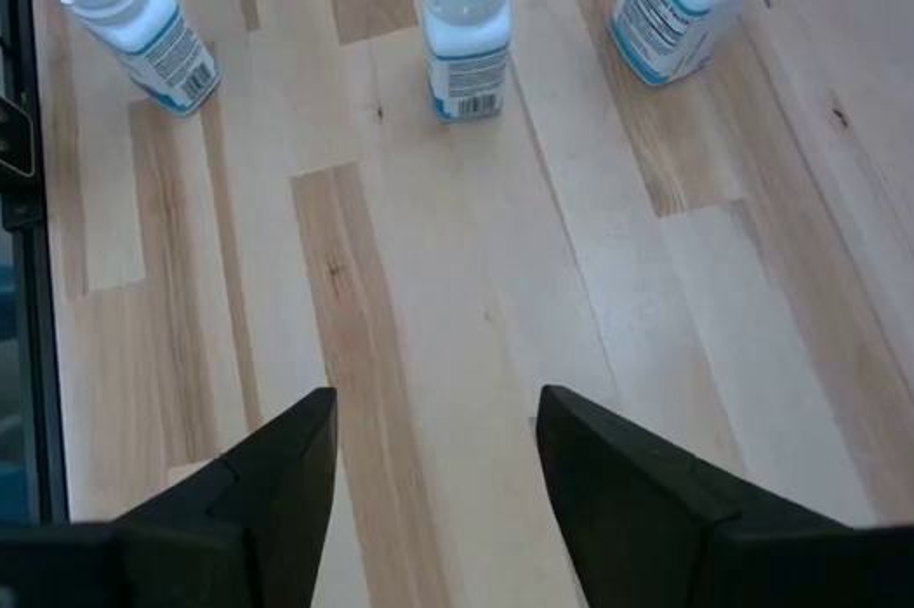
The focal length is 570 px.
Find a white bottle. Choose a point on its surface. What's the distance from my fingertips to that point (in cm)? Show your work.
Where the fingertips would meet: pixel (442, 414), depth: about 10.9 cm
White bottle: pixel (459, 51), depth: about 24.8 cm
Forward = object depth - fingertip depth = 24.8 - 10.9 = 13.9 cm
Right of the fingertips: about 2.1 cm
Down from the fingertips: about -13.6 cm
Distance = sqrt(forward^2 + right^2 + down^2) = sqrt(13.9^2 + 2.1^2 + (-13.6)^2) = 19.6 cm
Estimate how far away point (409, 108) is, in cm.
30.8
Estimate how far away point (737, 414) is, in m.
0.25
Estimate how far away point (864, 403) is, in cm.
24.6
